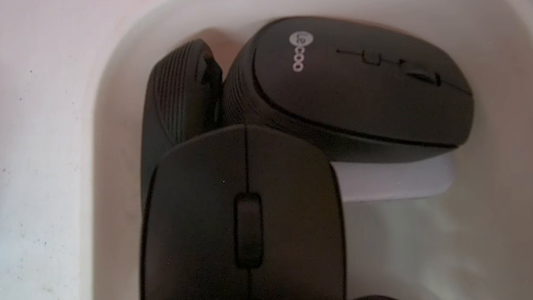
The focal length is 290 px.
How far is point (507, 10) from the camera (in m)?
0.095
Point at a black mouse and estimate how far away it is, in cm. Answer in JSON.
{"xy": [351, 85], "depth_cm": 10.5}
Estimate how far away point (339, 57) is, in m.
0.107
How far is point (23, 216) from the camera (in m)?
0.194
